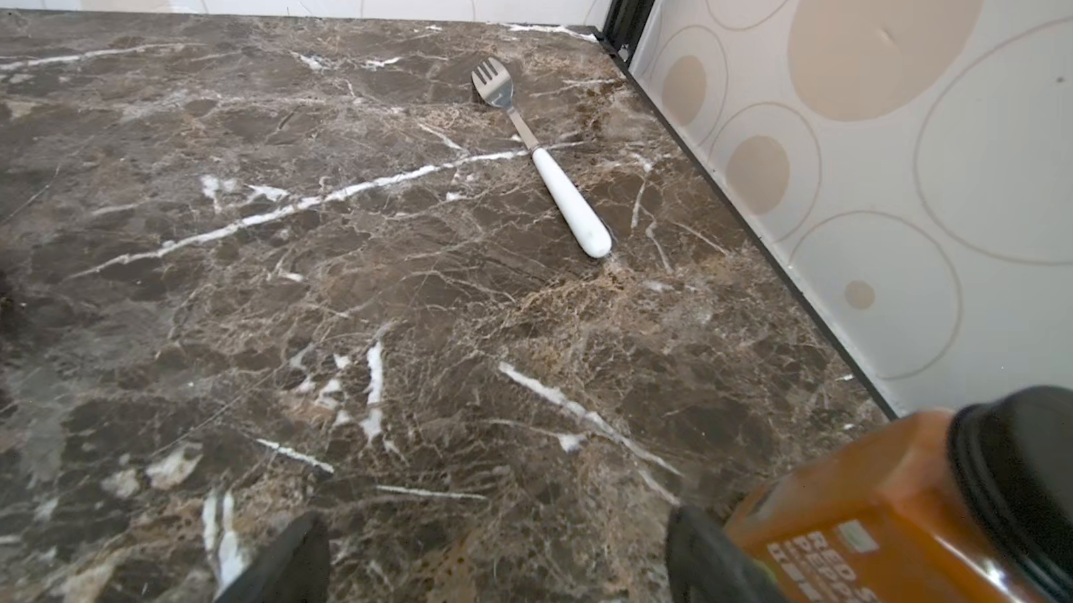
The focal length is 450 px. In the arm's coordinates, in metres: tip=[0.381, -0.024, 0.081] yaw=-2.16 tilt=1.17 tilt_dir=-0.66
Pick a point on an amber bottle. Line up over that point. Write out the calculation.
Amber bottle: pixel (937, 527)
Going straight down, the gripper lands at: (463, 586)
Error right in the picture ≈ 0.095 m
Error up in the picture ≈ 0.000 m
Picture right, in the arm's axes = (cos(yaw), sin(yaw)) = (cos(-2.16), sin(-2.16)) = (-0.556, -0.831)
Picture up, in the arm's axes = (-sin(yaw), cos(yaw)) = (0.831, -0.556)
Move = error right · picture right + error up · picture up = 0.095 · (-0.556, -0.831) + 0.000 · (0.831, -0.556) = (-0.053, -0.079) m
Target = tip + move = (0.381, -0.024) + (-0.053, -0.079) = (0.328, -0.103) m
Length of the move = √((-0.053)² + (-0.079)²) = 0.095 m
Lined up before the move (within 0.02 m)? 0.095 ≥ 0.02, so no
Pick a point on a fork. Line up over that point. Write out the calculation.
Fork: pixel (541, 160)
Going straight down, the gripper lands at: (463, 586)
Error right in the picture ≈ 0.039 m
Error up in the picture ≈ 0.206 m
Picture right, in the arm's axes = (cos(yaw), sin(yaw)) = (cos(-2.16), sin(-2.16)) = (-0.556, -0.831)
Picture up, in the arm's axes = (-sin(yaw), cos(yaw)) = (0.831, -0.556)
Move = error right · picture right + error up · picture up = 0.039 · (-0.556, -0.831) + 0.206 · (0.831, -0.556) = (0.150, -0.147) m
Target = tip + move = (0.381, -0.024) + (0.150, -0.147) = (0.531, -0.171) m
Length of the move = √(0.150² + (-0.147)²) = 0.210 m
Lined up before the move (within 0.02 m)? 0.210 ≥ 0.02, so no
